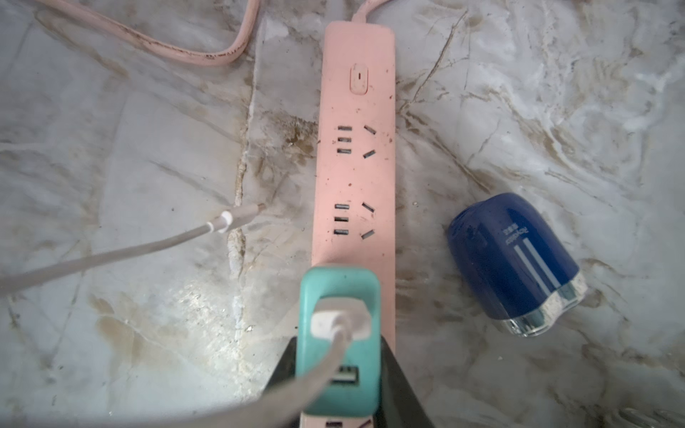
What's the camera depth reading for the spot at pixel (123, 99)? No need to be exact.
Answer: The camera sees the spot at pixel (123, 99) at a depth of 16 cm.
Identify the one closer to the camera: the spot at pixel (120, 39) or the spot at pixel (122, 271).
Answer: For the spot at pixel (120, 39) versus the spot at pixel (122, 271), closer to the camera is the spot at pixel (122, 271).
Out of the spot at pixel (321, 187) and the spot at pixel (153, 158), which is closer in?
Answer: Measured from the camera, the closer of the spot at pixel (321, 187) and the spot at pixel (153, 158) is the spot at pixel (321, 187).
depth from camera for the spot at pixel (553, 183)
No need to be exact.
Answer: The range from the camera to the spot at pixel (553, 183) is 17 cm.
Tell me how far into the scene the spot at pixel (370, 41) sits, measured from the camera. No need to be exact.
Answer: The z-distance from the camera to the spot at pixel (370, 41) is 14 cm.
